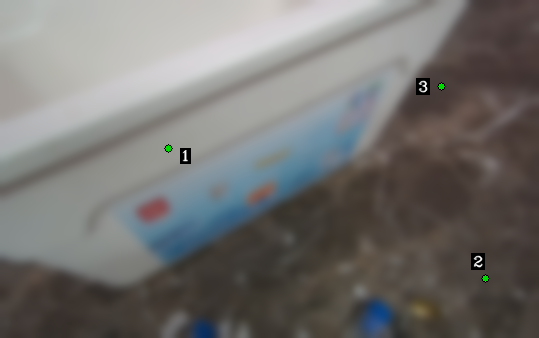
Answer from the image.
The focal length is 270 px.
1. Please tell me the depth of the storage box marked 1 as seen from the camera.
11.2cm.
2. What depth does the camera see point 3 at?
34.6cm.
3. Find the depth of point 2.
22.3cm.
